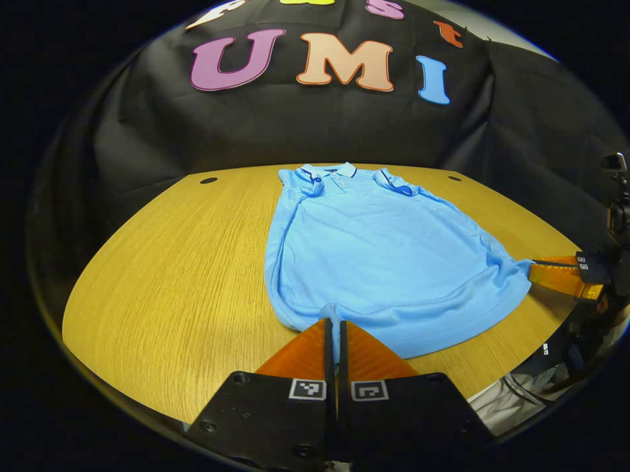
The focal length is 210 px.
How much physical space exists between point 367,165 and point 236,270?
0.608 m

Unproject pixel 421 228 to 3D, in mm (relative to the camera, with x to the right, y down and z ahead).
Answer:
(164, -14, 295)

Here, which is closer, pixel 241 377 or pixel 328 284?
pixel 241 377

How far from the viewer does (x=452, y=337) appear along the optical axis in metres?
0.133

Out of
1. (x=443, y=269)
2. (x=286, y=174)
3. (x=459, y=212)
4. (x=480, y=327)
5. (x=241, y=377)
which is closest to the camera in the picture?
(x=241, y=377)

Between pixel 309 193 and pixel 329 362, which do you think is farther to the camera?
pixel 309 193

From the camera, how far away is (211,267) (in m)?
0.225

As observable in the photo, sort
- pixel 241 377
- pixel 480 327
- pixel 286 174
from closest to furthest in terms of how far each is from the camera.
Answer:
pixel 241 377 → pixel 480 327 → pixel 286 174

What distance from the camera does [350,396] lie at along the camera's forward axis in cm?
5.8

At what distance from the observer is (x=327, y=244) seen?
0.860 ft

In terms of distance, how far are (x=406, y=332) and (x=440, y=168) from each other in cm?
85.5

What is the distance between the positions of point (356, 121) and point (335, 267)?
2.025 ft

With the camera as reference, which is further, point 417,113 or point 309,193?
point 417,113

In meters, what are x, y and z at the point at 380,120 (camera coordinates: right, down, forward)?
(0.217, -0.459, 0.603)

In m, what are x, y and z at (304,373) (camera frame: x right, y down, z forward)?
(-0.007, 0.072, 0.077)

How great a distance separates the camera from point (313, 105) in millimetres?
554

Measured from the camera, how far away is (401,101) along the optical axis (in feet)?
1.829

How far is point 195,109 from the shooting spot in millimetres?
482

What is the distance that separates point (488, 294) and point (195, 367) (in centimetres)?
29.3

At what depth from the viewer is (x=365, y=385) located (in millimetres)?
62

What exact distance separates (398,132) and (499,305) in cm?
71.6

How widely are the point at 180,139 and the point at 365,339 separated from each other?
0.796 metres

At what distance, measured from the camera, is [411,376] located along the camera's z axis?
0.204 ft
